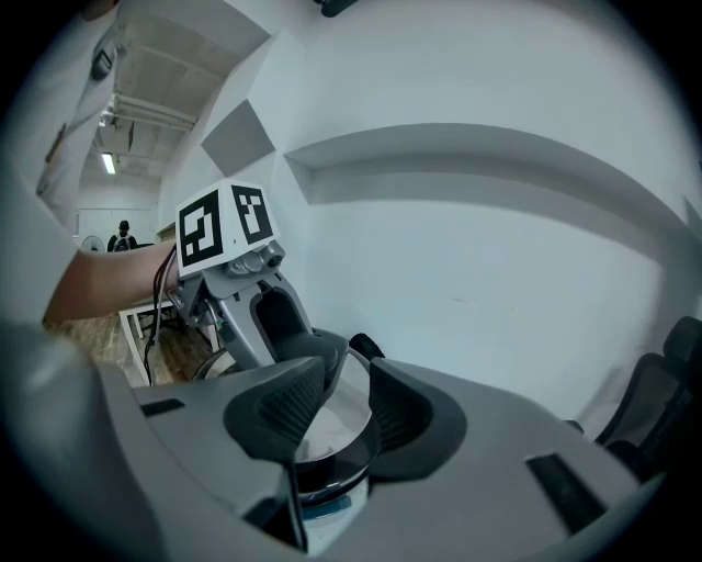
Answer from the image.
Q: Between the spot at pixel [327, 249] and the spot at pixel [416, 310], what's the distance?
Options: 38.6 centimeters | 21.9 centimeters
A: 38.6 centimeters
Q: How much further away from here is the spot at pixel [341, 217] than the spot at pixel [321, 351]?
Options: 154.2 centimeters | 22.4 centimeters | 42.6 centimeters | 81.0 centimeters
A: 42.6 centimeters
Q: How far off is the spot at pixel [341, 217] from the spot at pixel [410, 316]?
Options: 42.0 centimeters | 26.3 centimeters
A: 42.0 centimeters
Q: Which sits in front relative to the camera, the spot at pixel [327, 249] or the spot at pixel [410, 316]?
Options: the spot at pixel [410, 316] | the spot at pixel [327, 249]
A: the spot at pixel [410, 316]
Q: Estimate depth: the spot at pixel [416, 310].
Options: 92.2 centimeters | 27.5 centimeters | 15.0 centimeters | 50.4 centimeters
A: 50.4 centimeters
